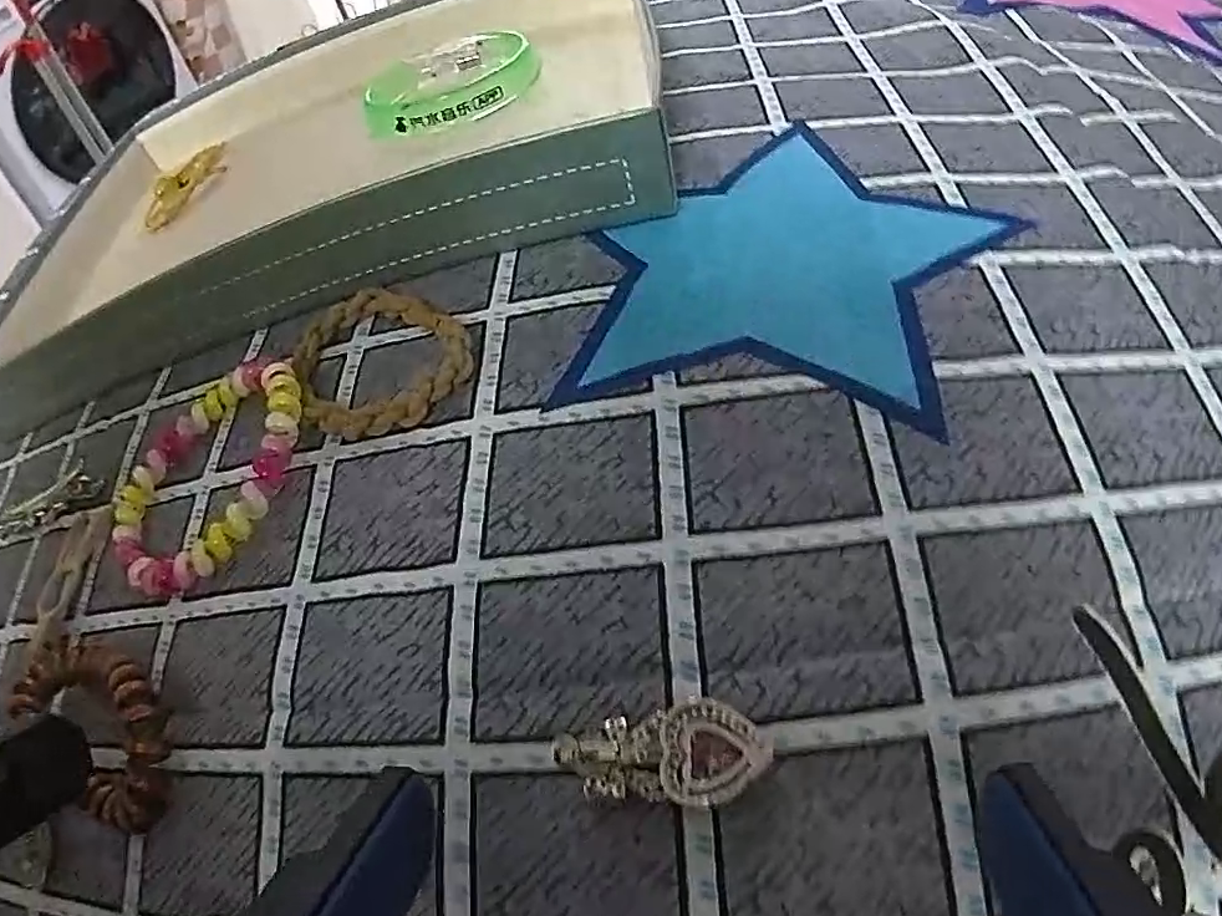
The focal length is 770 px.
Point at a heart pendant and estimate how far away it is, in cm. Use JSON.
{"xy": [668, 766], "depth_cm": 12.7}
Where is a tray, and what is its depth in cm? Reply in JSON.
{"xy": [326, 234], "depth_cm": 18.2}
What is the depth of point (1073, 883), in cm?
7.6
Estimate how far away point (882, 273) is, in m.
0.180
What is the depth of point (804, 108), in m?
0.226
